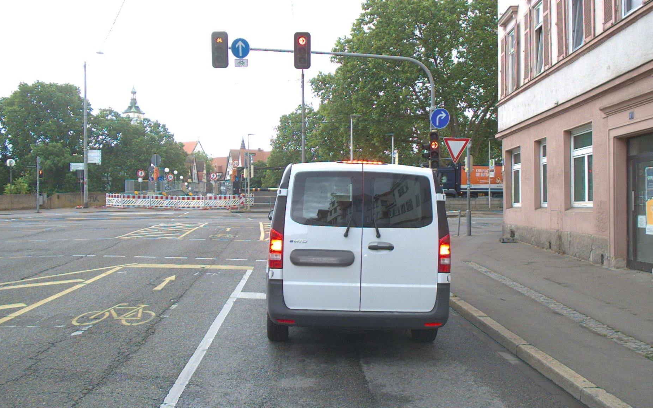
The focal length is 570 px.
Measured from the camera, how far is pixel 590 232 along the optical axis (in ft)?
41.6

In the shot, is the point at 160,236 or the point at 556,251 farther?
the point at 160,236

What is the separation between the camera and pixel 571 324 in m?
6.87

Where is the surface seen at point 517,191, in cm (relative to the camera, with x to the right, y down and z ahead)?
(636, -38, 1892)

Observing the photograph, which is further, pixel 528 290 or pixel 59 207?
pixel 59 207

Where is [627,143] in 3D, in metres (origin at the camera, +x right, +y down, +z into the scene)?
(5.99, -1.15, 11.34)

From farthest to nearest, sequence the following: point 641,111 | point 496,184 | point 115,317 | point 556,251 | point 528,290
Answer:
1. point 496,184
2. point 556,251
3. point 641,111
4. point 528,290
5. point 115,317

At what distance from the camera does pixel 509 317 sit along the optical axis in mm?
7095

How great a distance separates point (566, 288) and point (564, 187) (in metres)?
5.28

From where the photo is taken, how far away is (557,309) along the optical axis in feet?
25.5

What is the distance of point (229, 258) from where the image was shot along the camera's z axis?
1339 centimetres

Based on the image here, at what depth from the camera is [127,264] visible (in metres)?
12.1

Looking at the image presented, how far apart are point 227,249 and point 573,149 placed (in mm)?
9173

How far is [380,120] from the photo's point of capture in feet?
140

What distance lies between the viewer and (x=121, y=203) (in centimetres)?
4529

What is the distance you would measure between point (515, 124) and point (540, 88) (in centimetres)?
231

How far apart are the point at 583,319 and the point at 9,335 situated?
270 inches

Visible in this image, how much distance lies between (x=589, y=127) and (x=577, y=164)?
112 centimetres

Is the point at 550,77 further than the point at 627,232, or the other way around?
the point at 550,77

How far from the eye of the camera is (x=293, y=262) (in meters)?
5.42

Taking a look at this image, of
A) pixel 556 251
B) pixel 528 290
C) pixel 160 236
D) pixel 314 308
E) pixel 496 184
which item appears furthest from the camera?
pixel 496 184

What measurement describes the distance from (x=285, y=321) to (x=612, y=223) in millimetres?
8725

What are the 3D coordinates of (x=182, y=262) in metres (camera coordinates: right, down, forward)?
(-3.13, 1.22, 12.38)
